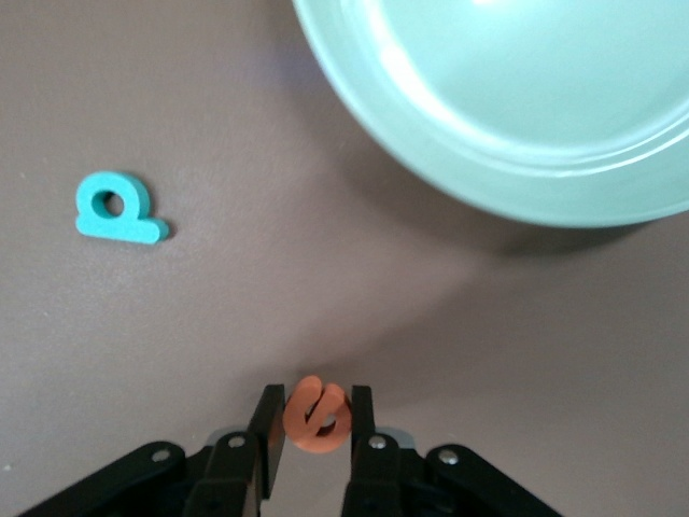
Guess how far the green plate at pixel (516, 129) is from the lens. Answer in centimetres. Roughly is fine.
15 cm

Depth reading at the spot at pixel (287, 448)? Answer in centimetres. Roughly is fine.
17 cm

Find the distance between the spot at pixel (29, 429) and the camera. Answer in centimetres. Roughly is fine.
17 cm

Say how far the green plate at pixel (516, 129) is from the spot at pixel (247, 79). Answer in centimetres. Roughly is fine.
10 cm

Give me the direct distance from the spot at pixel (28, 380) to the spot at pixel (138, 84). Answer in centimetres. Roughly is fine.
13 cm

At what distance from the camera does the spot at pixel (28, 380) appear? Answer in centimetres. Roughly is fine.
17 cm

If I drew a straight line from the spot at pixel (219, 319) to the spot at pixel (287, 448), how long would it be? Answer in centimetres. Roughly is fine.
6 cm

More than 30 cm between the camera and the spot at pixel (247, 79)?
No

